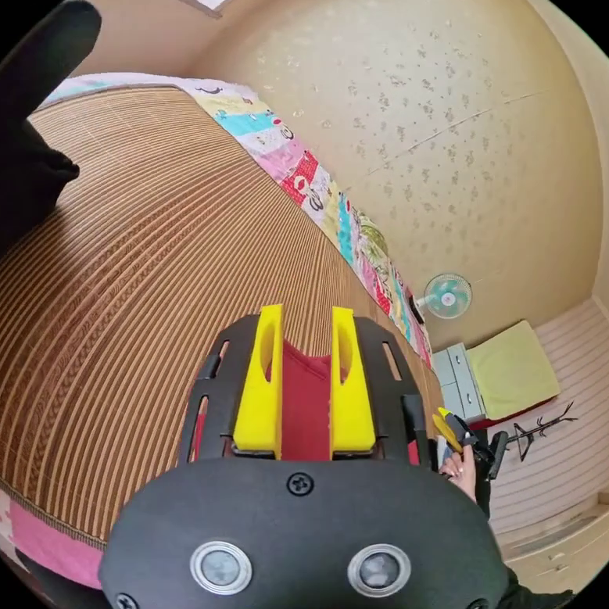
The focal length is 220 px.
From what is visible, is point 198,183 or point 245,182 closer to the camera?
point 198,183

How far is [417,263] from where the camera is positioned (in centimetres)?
186.4

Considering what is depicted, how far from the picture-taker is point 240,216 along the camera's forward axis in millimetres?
488

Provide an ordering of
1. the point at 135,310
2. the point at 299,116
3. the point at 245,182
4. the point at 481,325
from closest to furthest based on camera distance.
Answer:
the point at 135,310 → the point at 245,182 → the point at 299,116 → the point at 481,325

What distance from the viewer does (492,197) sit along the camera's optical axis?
128.1cm

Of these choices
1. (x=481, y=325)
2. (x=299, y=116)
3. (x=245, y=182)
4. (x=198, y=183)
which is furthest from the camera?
(x=481, y=325)

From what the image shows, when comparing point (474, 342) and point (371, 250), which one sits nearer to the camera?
point (371, 250)

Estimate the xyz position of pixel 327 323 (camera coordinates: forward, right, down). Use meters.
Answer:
(0.579, 0.060, 0.049)

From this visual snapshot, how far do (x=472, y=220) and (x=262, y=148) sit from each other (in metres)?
1.74

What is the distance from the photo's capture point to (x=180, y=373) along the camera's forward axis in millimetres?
247

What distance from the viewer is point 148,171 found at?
31.3cm

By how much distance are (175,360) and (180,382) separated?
0.03 metres

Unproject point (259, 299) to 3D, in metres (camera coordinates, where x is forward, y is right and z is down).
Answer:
(0.422, -0.088, -0.011)

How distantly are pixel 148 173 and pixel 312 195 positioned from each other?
78.4 cm

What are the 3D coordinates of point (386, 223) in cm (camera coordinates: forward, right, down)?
(164.8, 65.9, -66.1)

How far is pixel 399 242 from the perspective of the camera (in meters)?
1.75

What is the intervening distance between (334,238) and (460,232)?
1406 mm

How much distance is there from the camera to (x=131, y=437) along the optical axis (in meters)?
0.17

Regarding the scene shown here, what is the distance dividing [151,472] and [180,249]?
12.49 inches

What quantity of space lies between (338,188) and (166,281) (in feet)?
4.83

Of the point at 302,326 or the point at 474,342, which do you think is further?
the point at 474,342

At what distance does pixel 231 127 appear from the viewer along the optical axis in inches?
25.46

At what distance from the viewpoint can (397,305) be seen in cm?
140.0
